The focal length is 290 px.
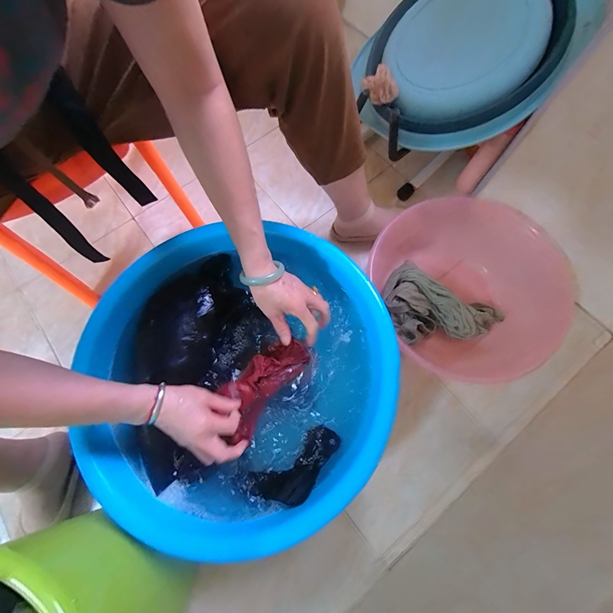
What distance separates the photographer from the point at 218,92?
0.307m

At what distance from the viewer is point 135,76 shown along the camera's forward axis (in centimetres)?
37.0

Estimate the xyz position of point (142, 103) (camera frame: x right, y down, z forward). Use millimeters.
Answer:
(-219, -270, 393)

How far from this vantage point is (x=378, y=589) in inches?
19.11

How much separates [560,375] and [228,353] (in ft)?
2.194

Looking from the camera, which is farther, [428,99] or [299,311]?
[428,99]

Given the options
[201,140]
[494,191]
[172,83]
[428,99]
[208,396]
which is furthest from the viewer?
[494,191]

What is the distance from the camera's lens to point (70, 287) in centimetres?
59.1

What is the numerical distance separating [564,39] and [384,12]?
1.761 feet

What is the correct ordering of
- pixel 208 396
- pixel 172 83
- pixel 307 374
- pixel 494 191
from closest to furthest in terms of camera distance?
pixel 172 83 < pixel 208 396 < pixel 307 374 < pixel 494 191

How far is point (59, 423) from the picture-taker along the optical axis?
320 millimetres

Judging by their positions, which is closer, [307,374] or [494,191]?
[307,374]

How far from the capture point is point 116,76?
36.3 cm

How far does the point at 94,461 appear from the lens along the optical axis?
0.419 meters

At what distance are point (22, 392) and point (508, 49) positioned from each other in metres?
0.854

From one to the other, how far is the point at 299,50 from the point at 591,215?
53.3cm

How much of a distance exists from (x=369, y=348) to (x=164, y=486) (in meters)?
0.370

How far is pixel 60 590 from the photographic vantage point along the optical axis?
27.4 centimetres

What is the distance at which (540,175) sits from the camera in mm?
534

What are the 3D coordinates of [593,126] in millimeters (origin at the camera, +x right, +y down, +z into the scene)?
(416, -261, 428)

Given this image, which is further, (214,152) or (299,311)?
(299,311)

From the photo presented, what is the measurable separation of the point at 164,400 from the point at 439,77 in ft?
2.384

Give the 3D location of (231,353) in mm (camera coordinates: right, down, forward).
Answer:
(-128, 79, 499)
